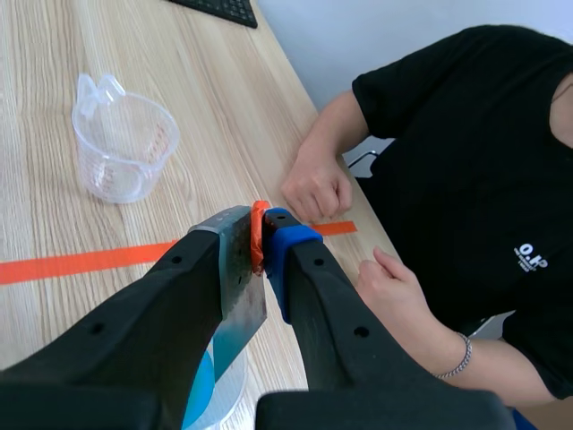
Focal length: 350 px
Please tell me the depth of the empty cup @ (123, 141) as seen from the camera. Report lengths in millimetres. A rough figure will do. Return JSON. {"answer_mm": 393}
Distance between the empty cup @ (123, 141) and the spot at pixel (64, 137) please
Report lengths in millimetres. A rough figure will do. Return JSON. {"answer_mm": 63}
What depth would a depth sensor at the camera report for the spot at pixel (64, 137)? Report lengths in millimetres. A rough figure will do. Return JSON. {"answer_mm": 386}
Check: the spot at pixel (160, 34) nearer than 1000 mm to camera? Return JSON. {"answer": true}
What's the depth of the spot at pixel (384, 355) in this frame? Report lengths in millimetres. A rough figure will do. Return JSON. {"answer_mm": 61}
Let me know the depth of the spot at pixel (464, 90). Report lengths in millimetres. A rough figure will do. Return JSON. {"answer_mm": 510}
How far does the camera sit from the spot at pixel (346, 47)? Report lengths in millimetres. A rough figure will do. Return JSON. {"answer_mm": 844}
